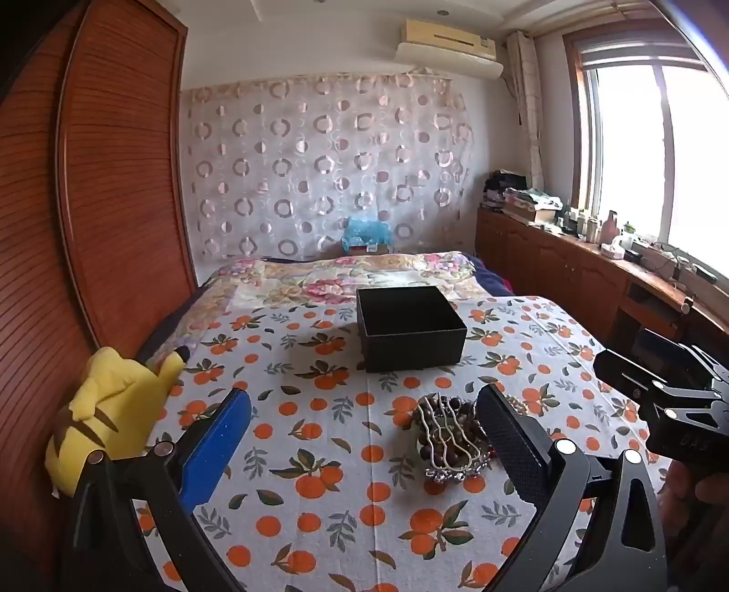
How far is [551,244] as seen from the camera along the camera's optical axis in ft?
4.593

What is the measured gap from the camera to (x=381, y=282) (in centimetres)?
132.5

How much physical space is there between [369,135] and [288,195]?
0.776 m

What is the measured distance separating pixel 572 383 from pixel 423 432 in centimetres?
24.0

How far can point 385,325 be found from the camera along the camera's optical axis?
0.426 m

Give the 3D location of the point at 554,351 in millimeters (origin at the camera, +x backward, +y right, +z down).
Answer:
(-367, 302, 66)

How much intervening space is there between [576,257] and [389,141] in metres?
1.546

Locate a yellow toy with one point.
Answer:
(110, 405)

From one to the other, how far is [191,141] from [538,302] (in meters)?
2.406

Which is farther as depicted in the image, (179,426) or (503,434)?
(179,426)

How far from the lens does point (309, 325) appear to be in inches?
17.41

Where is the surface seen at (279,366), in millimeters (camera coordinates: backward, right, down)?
(-355, -113, 75)

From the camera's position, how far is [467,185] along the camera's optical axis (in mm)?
2066

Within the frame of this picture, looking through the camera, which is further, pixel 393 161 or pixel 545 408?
pixel 393 161

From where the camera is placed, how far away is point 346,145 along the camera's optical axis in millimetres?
1845

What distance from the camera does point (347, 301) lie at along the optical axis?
1.140 m

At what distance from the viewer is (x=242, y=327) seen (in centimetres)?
43.7
